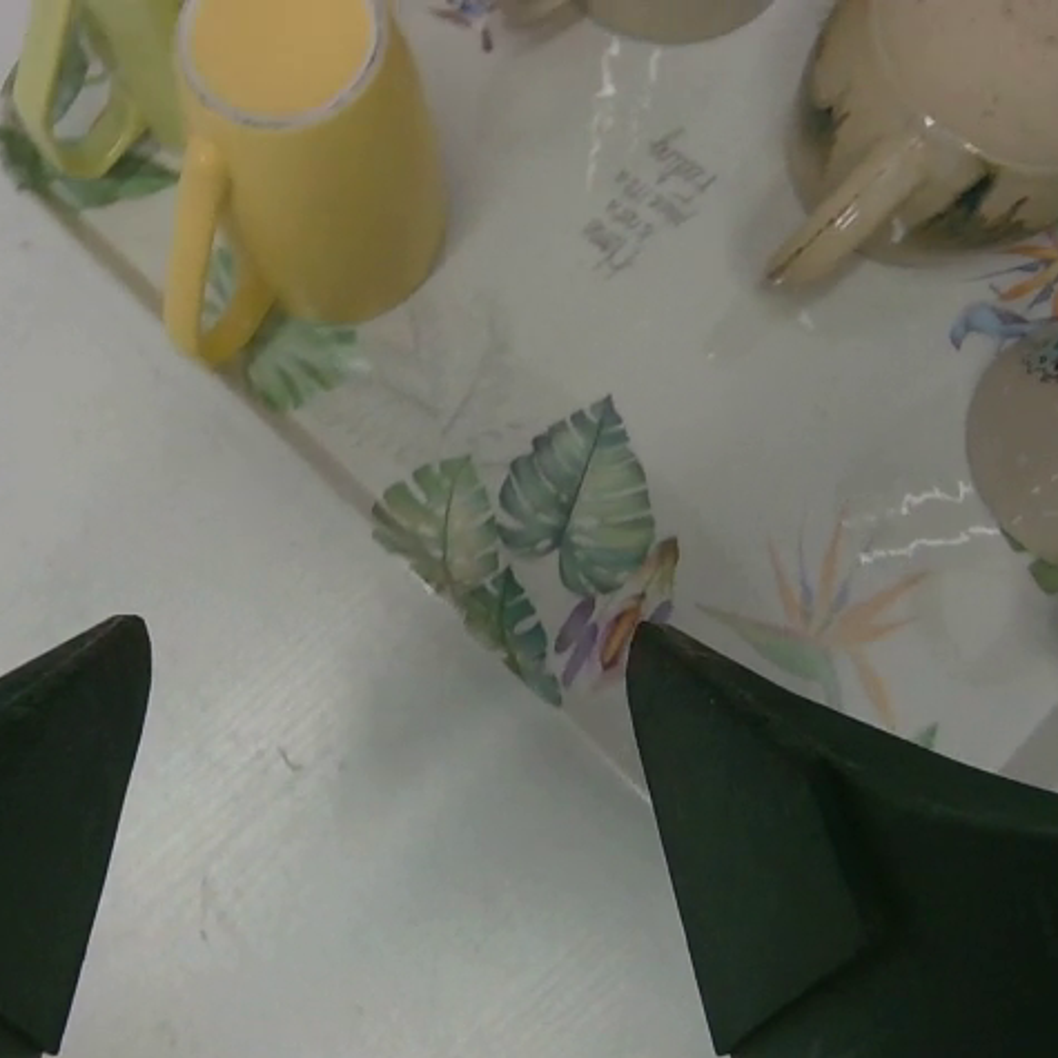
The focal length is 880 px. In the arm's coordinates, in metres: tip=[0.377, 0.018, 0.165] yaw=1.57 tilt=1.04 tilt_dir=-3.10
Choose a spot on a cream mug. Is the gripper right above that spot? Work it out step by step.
Cream mug: pixel (956, 121)
Spot straight below the gripper: (427, 662)
Offset right in the image ≈ 0.152 m
Offset up in the image ≈ 0.149 m
Image right, in the arm's axes = (cos(yaw), sin(yaw)) = (cos(1.57), sin(1.57)) = (0.001, 1.000)
Image up, in the arm's axes = (-sin(yaw), cos(yaw)) = (-1.000, 0.001)
Move = offset right × image right + offset up × image up = 0.152 × (0.001, 1.000) + 0.149 × (-1.000, 0.001) = (-0.149, 0.152) m
Goal = tip + move = (0.377, 0.018) + (-0.149, 0.152) = (0.228, 0.170) m
Distance to move = √((-0.149)² + 0.152²) = 0.213 m
Lined up (within 0.02 m)? 0.213 ≥ 0.02, so no
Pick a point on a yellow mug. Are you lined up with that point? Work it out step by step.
Yellow mug: pixel (312, 154)
Spot straight below the gripper: (427, 662)
Offset right in the image ≈ -0.025 m
Offset up in the image ≈ 0.130 m
Image right, in the arm's axes = (cos(yaw), sin(yaw)) = (cos(1.57), sin(1.57)) = (0.001, 1.000)
Image up, in the arm's axes = (-sin(yaw), cos(yaw)) = (-1.000, 0.001)
Move = offset right × image right + offset up × image up = -0.025 × (0.001, 1.000) + 0.130 × (-1.000, 0.001) = (-0.130, -0.025) m
Goal = tip + move = (0.377, 0.018) + (-0.130, -0.025) = (0.247, -0.007) m
Distance to move = √((-0.130)² + (-0.025)²) = 0.132 m
Lined up (within 0.02 m)? 0.132 ≥ 0.02, so no
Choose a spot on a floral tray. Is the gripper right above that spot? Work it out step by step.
Floral tray: pixel (600, 435)
Spot straight below the gripper: (427, 662)
Offset right in the image ≈ 0.061 m
Offset up in the image ≈ 0.079 m
Image right, in the arm's axes = (cos(yaw), sin(yaw)) = (cos(1.57), sin(1.57)) = (0.001, 1.000)
Image up, in the arm's axes = (-sin(yaw), cos(yaw)) = (-1.000, 0.001)
Move = offset right × image right + offset up × image up = 0.061 × (0.001, 1.000) + 0.079 × (-1.000, 0.001) = (-0.079, 0.061) m
Goal = tip + move = (0.377, 0.018) + (-0.079, 0.061) = (0.298, 0.079) m
Distance to move = √((-0.079)² + 0.061²) = 0.100 m
Lined up (within 0.02 m)? 0.100 ≥ 0.02, so no
